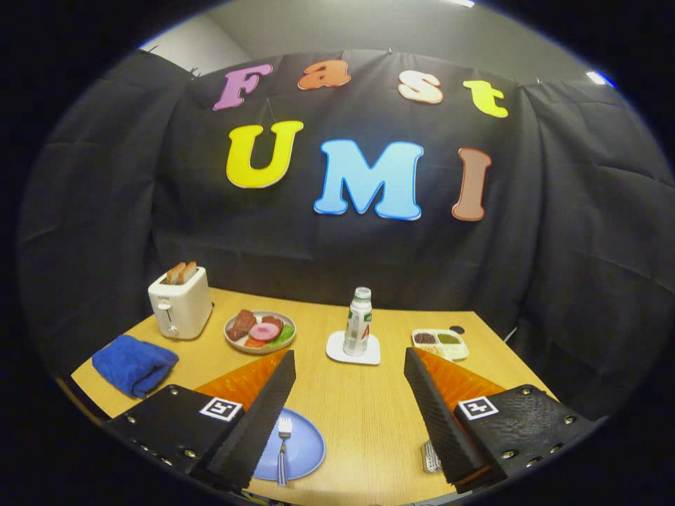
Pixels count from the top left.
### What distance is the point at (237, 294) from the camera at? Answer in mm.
roughly 848 mm

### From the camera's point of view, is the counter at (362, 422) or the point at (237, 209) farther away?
the point at (237, 209)

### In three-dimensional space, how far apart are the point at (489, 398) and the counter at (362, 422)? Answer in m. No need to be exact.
roughly 0.36 m

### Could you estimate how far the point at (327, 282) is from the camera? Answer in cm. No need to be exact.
roughly 81 cm

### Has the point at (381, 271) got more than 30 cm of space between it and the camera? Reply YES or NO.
YES

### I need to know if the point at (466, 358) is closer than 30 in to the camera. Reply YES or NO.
YES

